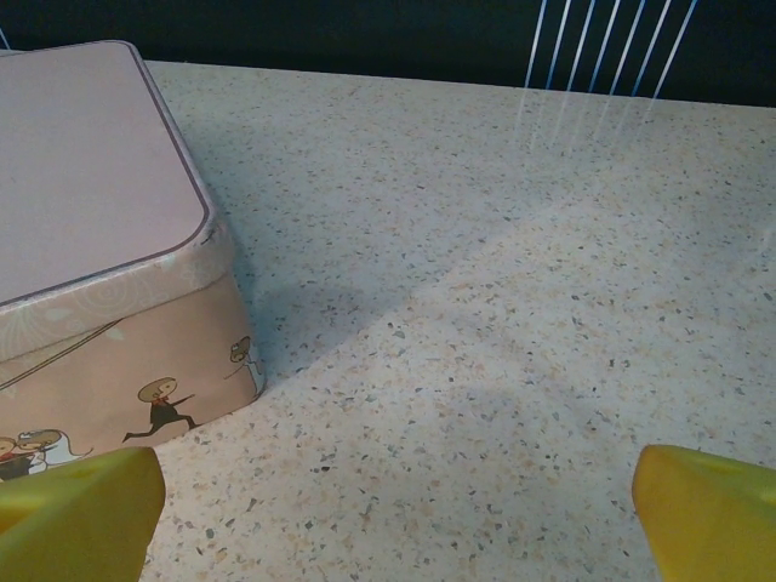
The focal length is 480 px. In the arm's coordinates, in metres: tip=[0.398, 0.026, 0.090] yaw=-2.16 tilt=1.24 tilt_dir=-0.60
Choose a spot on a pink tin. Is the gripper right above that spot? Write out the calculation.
Pink tin: pixel (127, 348)
Spot straight below the gripper: below the picture
Error right in the picture ≈ -0.078 m
Error up in the picture ≈ 0.047 m
Picture right, in the arm's axes = (cos(yaw), sin(yaw)) = (cos(-2.16), sin(-2.16)) = (-0.556, -0.831)
Picture up, in the arm's axes = (-sin(yaw), cos(yaw)) = (0.831, -0.556)
Move = error right × picture right + error up × picture up = -0.078 × (-0.556, -0.831) + 0.047 × (0.831, -0.556) = (0.082, 0.039) m
Goal = tip + move = (0.398, 0.026) + (0.082, 0.039) = (0.480, 0.065) m
Distance to move = √(0.082² + 0.039²) = 0.091 m
Lined up (within 0.02 m)? 0.091 ≥ 0.02, so no
